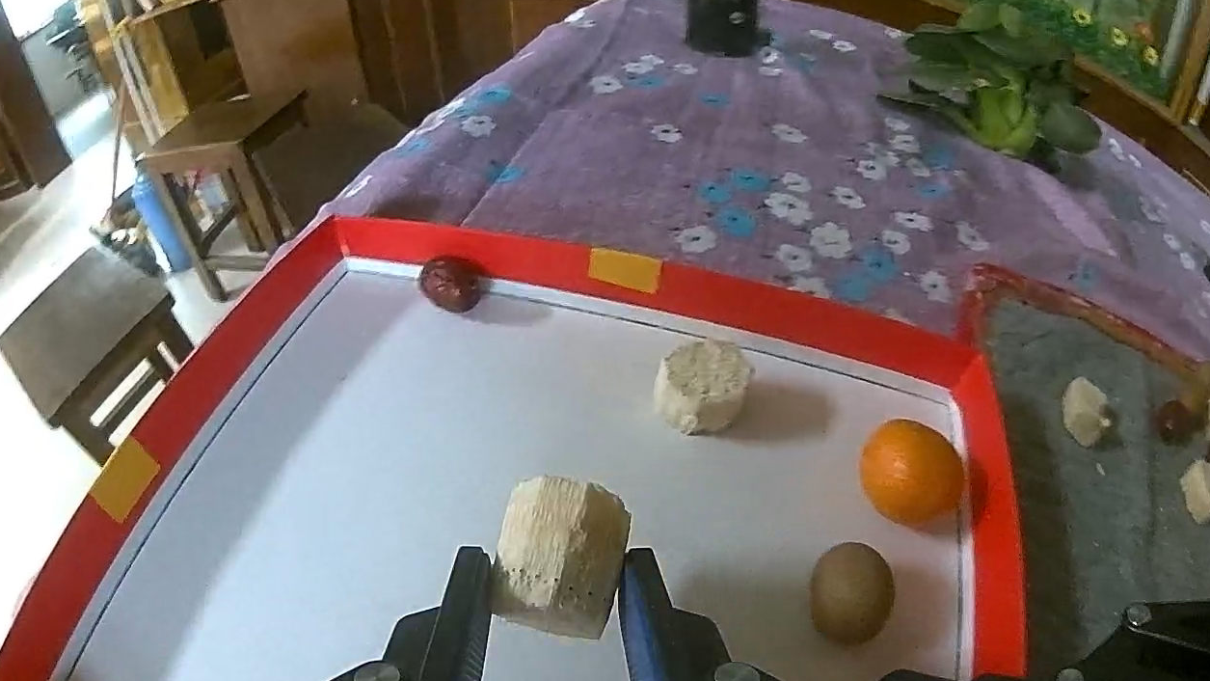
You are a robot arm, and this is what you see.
With the photo rotated by two full turns, is the dark date at (449, 284) to the right or left of the round pale slice at (703, 386)? Left
If you extend the line from the dark date at (449, 284) through the round pale slice at (703, 386) beyond the round pale slice at (703, 386), does it keep heading left or right horizontally? Right
Comparing closeness to the camera, which of these claims is a mistake: the faceted chunk at (564, 554) is nearer or the dark date at (449, 284) is nearer? The dark date is nearer
